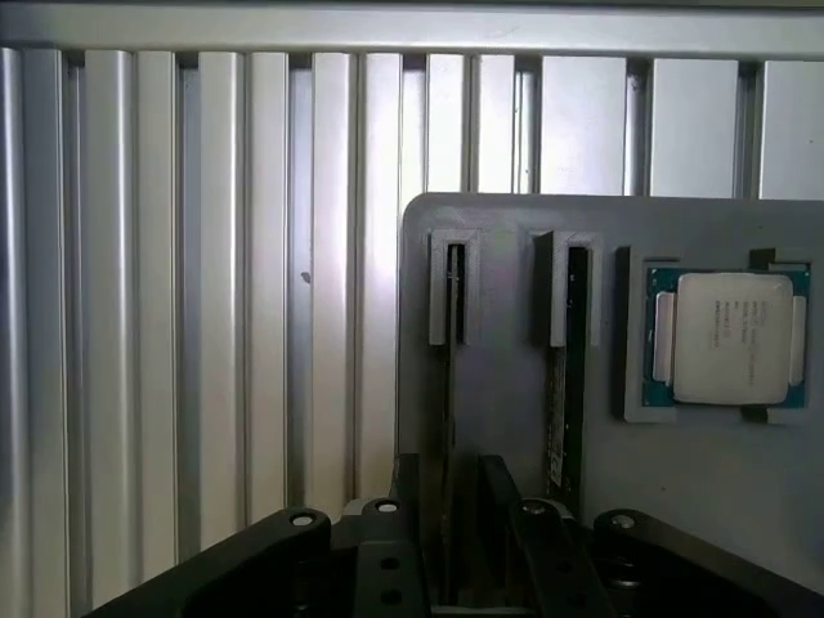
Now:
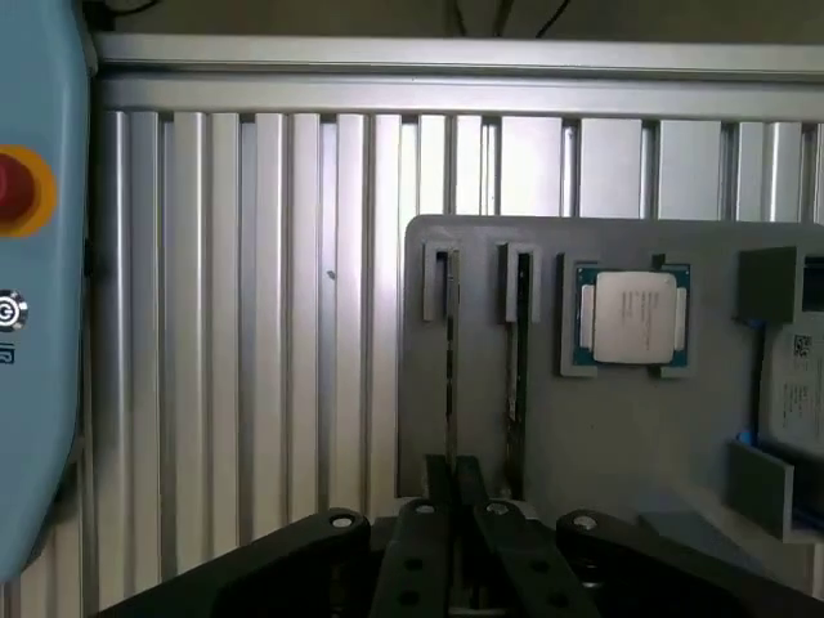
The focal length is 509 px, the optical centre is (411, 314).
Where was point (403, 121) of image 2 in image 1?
[405, 64]
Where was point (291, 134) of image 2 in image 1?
[249, 81]
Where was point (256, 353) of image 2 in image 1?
[203, 382]
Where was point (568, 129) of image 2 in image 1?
[631, 77]
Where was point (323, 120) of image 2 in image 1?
[294, 62]
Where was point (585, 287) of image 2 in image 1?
[661, 295]
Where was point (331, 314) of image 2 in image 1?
[305, 329]
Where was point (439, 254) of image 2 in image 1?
[452, 247]
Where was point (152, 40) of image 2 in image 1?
out of view
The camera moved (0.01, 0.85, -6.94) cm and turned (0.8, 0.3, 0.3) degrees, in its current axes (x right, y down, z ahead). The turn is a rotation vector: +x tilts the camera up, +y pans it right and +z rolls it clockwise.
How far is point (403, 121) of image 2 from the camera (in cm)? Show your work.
Same point in image 1: (405, 64)
Lens distortion: small
Corrected for the turn = (405, 64) rotated by (-0.8, -0.3, -0.3) degrees = (401, 73)
Shift in y = 73 - 121 = -48 px
Pixels from centre = 73 - 314 = -241 px
Depth = (focal length × move down - pixels from centre × move ahead) / shift = (509 × 0.85 - (-241) × (-6.94)) / (-48) = (432.65 - 1672.54) / (-48) = -1239.89 / (-48) = 25.8 cm
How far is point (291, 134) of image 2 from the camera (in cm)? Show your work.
Same point in image 1: (249, 81)
Lens distortion: small
Corrected for the turn = (249, 81) rotated by (-0.8, -0.3, -0.3) degrees = (246, 90)
Shift in x = 246 - 291 = -45 px
Pixels from centre = 246 - 411 = -165 px
Depth = (focal length × move right - pixels from centre × move ahead) / shift = (509 × 0.01 - (-165) × (-6.94)) / (-45) = (5.09 - 1145.1) / (-45) = -1140.01 / (-45) = 25.3 cm
